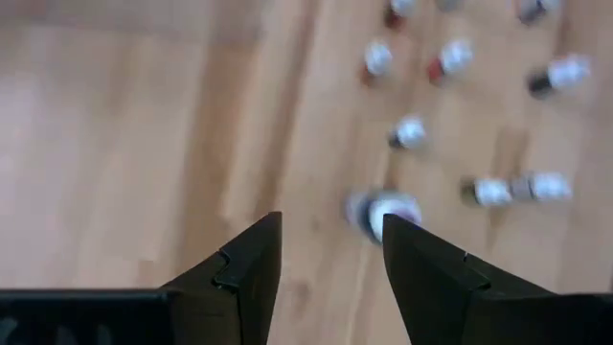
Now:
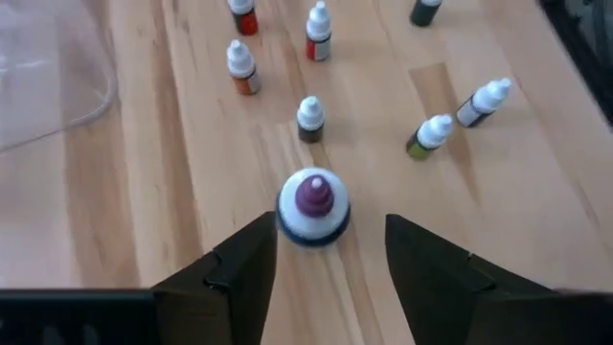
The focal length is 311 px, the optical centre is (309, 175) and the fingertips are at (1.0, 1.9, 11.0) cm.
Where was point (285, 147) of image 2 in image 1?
[373, 142]
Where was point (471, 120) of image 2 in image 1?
[522, 195]
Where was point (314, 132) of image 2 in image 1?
[402, 146]
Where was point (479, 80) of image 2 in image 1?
[546, 166]
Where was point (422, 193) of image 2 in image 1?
[453, 229]
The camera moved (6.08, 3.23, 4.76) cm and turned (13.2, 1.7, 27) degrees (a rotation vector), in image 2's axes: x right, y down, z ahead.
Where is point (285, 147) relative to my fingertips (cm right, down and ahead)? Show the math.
Same point in image 1: (373, 142)
Lens distortion: small
With the camera's turn undone = (373, 142) rotated by (-13.2, -1.7, -27) degrees = (358, 188)
Parallax in x = 358 - 285 = 73 px
Pixels from centre = 358 - 309 = 49 px
Depth = (focal length * move right - pixels from centre * move ahead) / parallax = (311 * 6.08 - 49 * 4.76) / 73 = (1890.88 - 233.24) / 73 = 1657.64 / 73 = 22.7 cm
Right of the camera = (x - centre x) * depth / focal length = (285 - 309) * 22.7 / 311 = -1.8 cm
Down from the camera = (y - centre y) * depth / focal length = (147 - 175) * 22.7 / 311 = -2.0 cm
Offset = (right, down, depth) - fingertips = (-1.8, -2.0, 22.7) - (1.0, 1.9, 11.0) = (-2.8, -3.9, 11.7) cm
Between the fingers? no
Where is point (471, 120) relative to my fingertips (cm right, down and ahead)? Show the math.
Same point in image 1: (522, 195)
Lens distortion: small
With the camera's turn undone = (522, 195) rotated by (-13.2, -1.7, -27) degrees = (512, 168)
Parallax in y = 168 - 120 = 48 px
Pixels from centre = 168 - 175 = -7 px
Depth = (focal length * move down - pixels from centre * move ahead) / parallax = (311 * 3.23 - (-7) * 4.76) / 48 = (1004.53 - (-33.32)) / 48 = 1037.85 / 48 = 21.6 cm
Right of the camera = (x - centre x) * depth / focal length = (471 - 309) * 21.6 / 311 = 11.3 cm
Down from the camera = (y - centre y) * depth / focal length = (120 - 175) * 21.6 / 311 = -3.8 cm
Offset = (right, down, depth) - fingertips = (11.3, -3.8, 21.6) - (1.0, 1.9, 11.0) = (10.3, -5.7, 10.6) cm
Between the fingers? no
